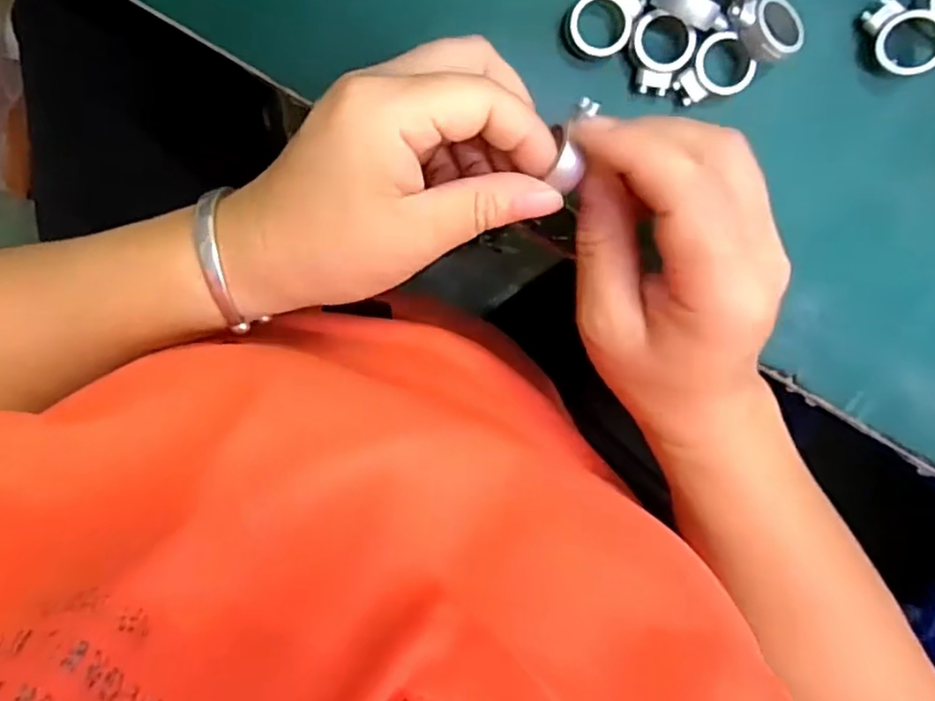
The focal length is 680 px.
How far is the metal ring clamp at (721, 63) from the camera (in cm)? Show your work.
Edges: (677, 98), (745, 50)
True size ≈ 3.5 cm
Apparent size = √((745 - 677)² + (98 - 50)²) = 83 px
Distance from the camera = focal length × true size / apparent size = 680 × 3.5 / 83 = 28.7 cm
